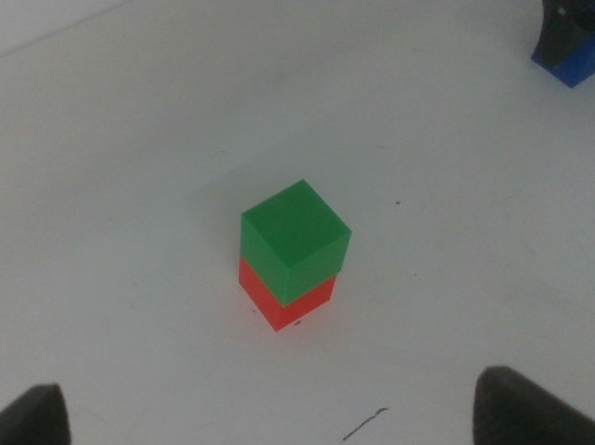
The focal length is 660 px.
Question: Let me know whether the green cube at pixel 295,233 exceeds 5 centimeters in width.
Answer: Yes

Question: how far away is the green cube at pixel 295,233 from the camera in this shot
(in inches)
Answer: 15.9 inches

